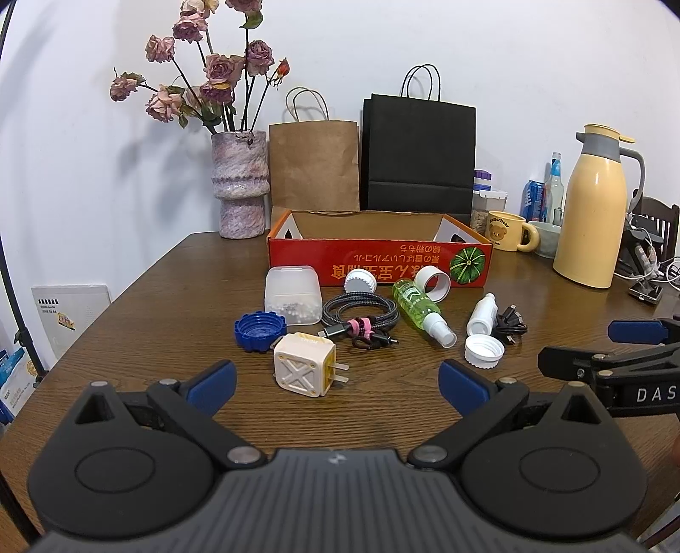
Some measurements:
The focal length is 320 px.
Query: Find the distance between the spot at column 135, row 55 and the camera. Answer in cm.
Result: 55.3 centimetres
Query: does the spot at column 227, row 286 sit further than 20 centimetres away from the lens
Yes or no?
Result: yes
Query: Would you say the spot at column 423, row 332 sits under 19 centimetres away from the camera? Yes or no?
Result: no
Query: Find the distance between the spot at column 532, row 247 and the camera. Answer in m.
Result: 0.619 metres
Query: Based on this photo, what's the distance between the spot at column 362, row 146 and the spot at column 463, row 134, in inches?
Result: 9.5 inches
